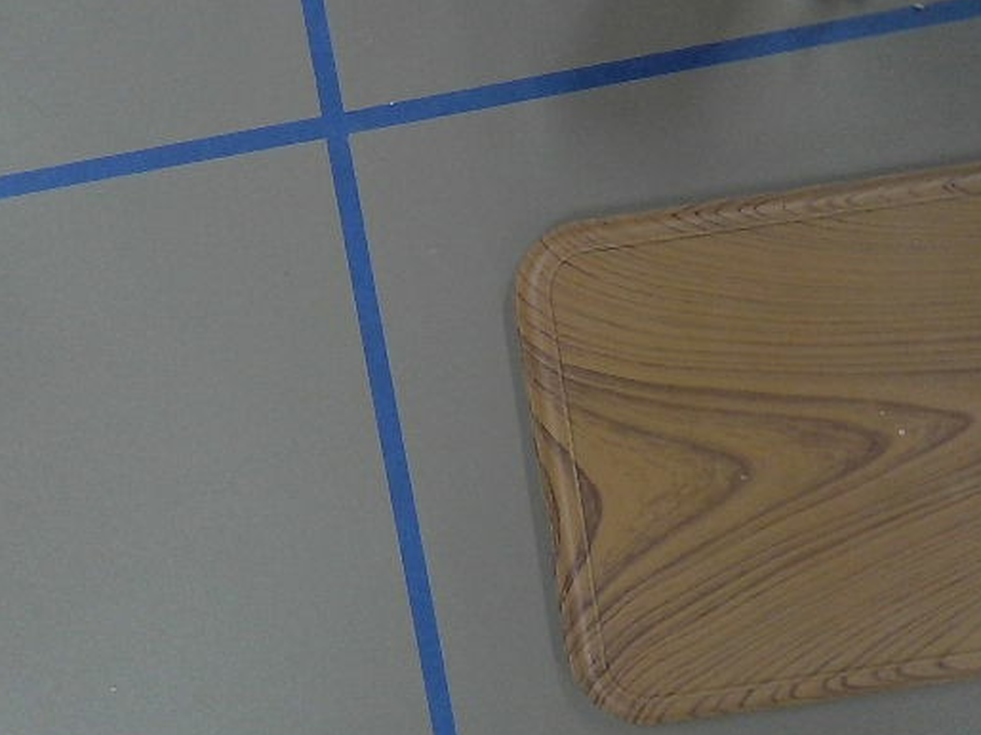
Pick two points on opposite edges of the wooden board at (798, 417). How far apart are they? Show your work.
Actual size ≈ 21.3 cm
Edges: (767, 197), (839, 693)
Size in the image = √((839 - 767)² + (693 - 197)²) = 501 px
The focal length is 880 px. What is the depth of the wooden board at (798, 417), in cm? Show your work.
Depth = focal length · actual size / size in the image = 880 · 21.3 / 501 = 37.4 cm
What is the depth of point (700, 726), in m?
0.39
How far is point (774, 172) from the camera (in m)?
0.39
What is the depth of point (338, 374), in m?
0.40
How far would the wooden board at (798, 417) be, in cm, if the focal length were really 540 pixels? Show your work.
Depth = focal length · actual size / size in the image = 540 · 21.3 / 501 = 23.0 cm
